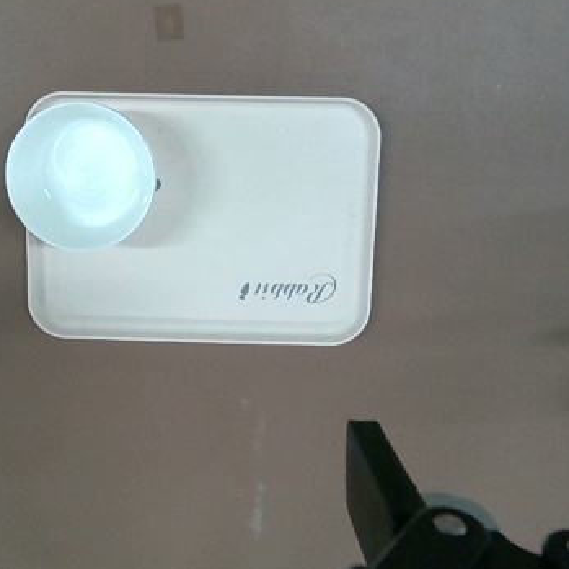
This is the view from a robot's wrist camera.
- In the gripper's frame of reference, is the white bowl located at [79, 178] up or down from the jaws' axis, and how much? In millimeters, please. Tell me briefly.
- It's 44 mm up in the gripper's frame.
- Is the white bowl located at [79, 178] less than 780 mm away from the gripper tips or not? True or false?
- true
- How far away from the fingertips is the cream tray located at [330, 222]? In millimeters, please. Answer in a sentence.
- The distance from the fingertips to the cream tray is 415 mm.
